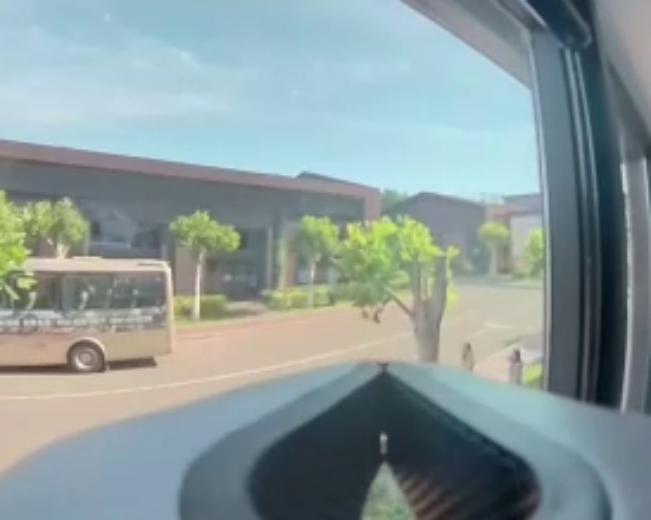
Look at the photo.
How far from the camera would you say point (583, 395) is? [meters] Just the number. 0.528
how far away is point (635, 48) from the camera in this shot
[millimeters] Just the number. 581
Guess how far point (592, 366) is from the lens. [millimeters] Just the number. 520
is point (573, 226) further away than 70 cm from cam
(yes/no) no
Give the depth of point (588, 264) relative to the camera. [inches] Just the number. 20.1
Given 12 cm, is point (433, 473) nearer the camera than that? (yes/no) yes
